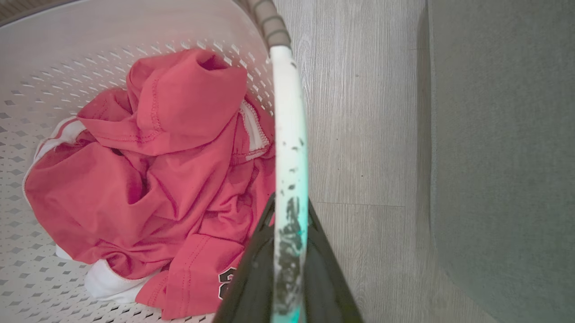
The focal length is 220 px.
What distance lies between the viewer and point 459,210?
9.43 inches

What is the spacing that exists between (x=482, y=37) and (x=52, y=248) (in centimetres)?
44.3

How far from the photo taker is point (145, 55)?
16.6 centimetres

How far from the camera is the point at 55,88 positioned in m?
0.189

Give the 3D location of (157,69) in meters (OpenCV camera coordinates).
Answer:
(-0.085, -0.060, 0.145)

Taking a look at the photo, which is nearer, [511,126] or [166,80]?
[166,80]

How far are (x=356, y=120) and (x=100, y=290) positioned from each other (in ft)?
1.485

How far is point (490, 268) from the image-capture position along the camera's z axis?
8.19 inches

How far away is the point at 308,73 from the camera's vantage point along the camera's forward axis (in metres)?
0.486

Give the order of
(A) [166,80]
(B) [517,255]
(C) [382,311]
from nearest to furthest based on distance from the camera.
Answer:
1. (A) [166,80]
2. (B) [517,255]
3. (C) [382,311]

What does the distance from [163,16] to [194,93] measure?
53 mm

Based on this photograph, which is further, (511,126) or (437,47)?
(437,47)

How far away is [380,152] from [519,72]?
11.01 inches

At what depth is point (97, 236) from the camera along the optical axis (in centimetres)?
17.6

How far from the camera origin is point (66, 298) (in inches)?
6.96

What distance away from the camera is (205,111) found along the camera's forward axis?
15.7 cm

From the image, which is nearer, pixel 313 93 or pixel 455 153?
pixel 455 153

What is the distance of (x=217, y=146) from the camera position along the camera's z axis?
0.579ft

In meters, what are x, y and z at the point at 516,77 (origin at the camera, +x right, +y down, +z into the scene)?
(0.189, -0.068, 0.175)

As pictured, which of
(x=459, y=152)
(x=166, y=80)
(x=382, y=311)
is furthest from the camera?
(x=382, y=311)

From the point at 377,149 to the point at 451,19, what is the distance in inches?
9.71

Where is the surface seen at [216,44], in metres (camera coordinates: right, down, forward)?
(-0.048, -0.080, 0.153)

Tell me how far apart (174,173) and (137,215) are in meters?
0.043
